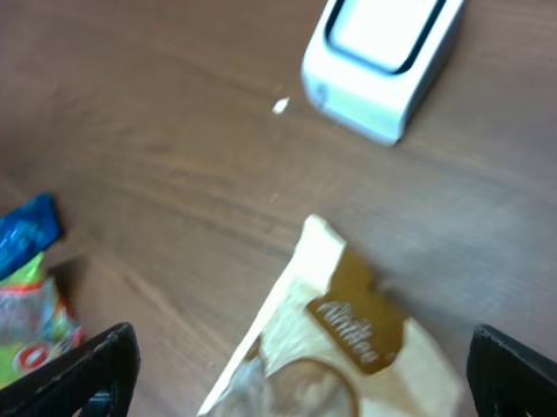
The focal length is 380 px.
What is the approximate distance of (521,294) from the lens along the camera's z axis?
251 mm

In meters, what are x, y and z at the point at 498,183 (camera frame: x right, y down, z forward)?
(0.165, -0.019, 0.271)

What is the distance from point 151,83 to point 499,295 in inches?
14.99

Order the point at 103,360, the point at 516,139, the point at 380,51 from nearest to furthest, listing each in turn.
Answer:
the point at 103,360 → the point at 380,51 → the point at 516,139

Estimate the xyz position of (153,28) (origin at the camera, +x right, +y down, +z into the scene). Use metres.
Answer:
(-0.137, -0.200, 0.422)

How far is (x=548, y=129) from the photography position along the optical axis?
0.266 m

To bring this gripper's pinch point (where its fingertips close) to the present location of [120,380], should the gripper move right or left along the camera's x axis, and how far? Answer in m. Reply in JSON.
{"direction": "left", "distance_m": 0.042}

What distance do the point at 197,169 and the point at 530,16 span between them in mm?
312

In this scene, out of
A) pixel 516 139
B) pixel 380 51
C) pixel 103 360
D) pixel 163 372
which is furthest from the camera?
pixel 163 372

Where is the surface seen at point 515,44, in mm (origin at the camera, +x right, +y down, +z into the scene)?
(189, -131, 286)

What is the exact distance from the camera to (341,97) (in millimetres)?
284

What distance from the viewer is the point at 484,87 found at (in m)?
0.288

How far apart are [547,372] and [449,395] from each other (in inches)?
8.88

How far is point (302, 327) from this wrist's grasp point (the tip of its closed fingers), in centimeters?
18.0

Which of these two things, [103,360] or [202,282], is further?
[202,282]

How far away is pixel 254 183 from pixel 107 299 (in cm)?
18.2

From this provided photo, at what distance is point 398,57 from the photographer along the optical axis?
0.245 metres

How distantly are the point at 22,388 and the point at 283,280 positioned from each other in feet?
0.828

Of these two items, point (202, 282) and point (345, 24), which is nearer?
point (345, 24)

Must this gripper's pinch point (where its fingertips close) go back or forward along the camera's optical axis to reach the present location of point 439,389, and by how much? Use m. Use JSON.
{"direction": "forward", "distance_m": 0.161}

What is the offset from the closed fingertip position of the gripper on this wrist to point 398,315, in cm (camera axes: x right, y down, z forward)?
(8.2, 4.3, 17.3)

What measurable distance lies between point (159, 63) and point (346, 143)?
22.9 centimetres

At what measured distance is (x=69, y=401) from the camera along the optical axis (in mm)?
71

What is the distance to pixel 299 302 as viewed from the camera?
0.928 ft

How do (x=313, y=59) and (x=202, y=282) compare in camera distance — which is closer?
(x=313, y=59)

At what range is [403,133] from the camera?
30.3 centimetres

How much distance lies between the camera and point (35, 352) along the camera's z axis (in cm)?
33.1
